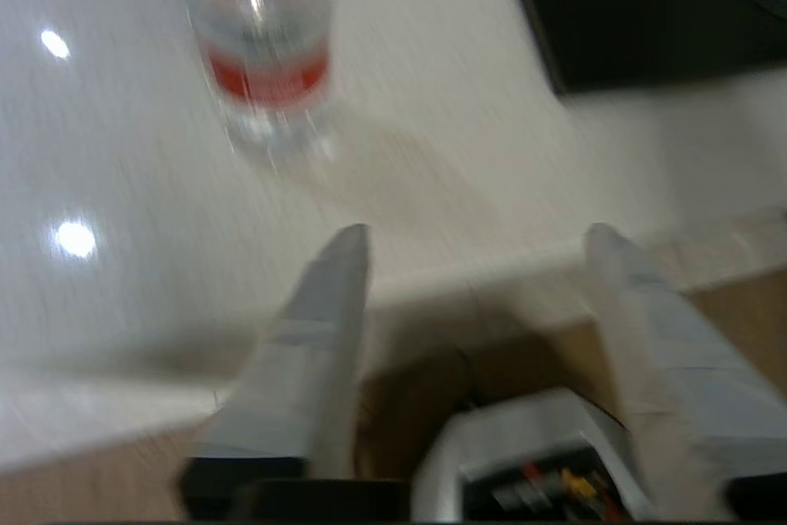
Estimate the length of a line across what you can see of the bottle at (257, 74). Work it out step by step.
Physical span ≈ 6.0 cm
Opposite edges: (208, 74), (328, 74)
Span in pixels = 328 − 208 = 120 px
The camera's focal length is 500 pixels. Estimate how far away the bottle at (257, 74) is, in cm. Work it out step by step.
Distance = focal length × physical span / span in pixels = 500 × 6.0 / 120 = 25.0 cm
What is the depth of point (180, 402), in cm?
28.1
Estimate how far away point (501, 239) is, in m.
0.343
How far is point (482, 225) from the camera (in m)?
0.342
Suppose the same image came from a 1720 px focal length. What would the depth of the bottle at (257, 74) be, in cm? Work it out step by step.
Distance = focal length × physical span / span in pixels = 1720 × 6.0 / 120 = 86.0 cm
